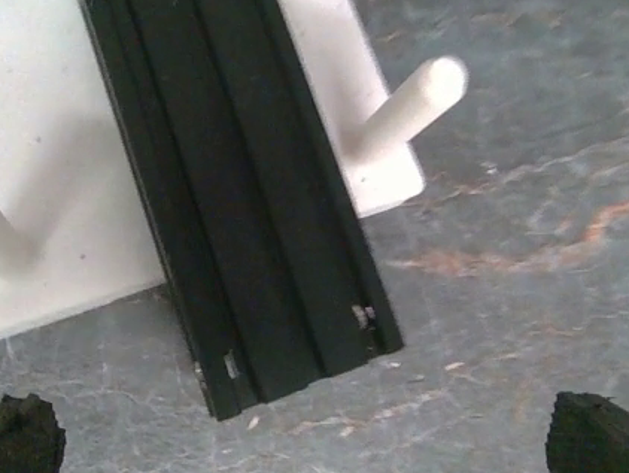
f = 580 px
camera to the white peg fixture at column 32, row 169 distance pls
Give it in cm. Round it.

17 centimeters

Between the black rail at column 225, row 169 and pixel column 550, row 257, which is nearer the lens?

The black rail at column 225, row 169

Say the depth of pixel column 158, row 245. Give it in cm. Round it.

17 centimeters

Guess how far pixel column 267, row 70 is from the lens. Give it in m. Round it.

0.18 meters

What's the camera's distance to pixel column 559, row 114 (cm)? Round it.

26 centimeters

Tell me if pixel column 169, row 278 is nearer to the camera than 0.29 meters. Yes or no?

Yes

